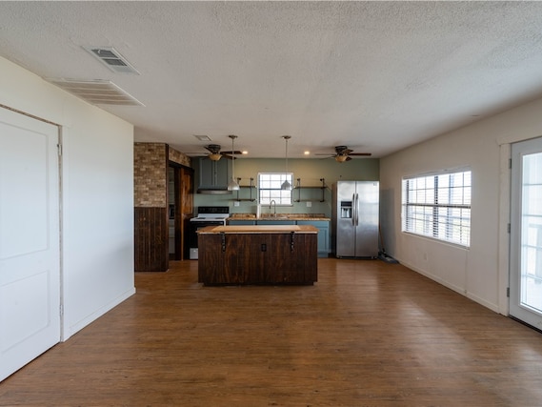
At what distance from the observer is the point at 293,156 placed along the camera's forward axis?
6004 millimetres

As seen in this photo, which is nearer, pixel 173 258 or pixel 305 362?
pixel 305 362

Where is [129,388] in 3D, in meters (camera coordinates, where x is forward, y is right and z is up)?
(1.81, -1.02, -1.33)

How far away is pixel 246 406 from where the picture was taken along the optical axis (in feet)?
5.37

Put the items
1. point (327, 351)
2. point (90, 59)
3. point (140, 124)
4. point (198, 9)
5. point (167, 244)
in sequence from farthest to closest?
point (167, 244), point (140, 124), point (327, 351), point (90, 59), point (198, 9)

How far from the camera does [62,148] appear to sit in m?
2.39

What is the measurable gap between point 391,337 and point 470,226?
6.88 feet

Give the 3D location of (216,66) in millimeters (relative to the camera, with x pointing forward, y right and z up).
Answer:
(1903, -411, 1044)

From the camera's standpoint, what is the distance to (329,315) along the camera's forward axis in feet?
9.43

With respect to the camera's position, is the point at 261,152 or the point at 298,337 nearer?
the point at 298,337

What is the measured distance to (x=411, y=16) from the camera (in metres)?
1.36

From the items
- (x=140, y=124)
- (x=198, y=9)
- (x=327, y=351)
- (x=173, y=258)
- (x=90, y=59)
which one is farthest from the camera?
(x=173, y=258)

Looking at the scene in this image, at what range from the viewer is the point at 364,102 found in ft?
8.53

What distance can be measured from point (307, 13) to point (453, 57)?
118 cm

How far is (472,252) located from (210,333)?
3.48 metres

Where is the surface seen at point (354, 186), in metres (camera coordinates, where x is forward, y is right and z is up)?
(5.61, 1.90, 0.39)

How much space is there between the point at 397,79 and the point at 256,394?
2.67 m

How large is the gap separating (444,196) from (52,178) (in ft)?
16.6

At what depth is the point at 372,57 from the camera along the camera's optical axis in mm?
1762

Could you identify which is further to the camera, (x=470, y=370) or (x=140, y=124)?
(x=140, y=124)

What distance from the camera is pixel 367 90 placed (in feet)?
7.53

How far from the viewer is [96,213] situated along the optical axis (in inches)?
112

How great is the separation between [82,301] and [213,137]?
279 cm
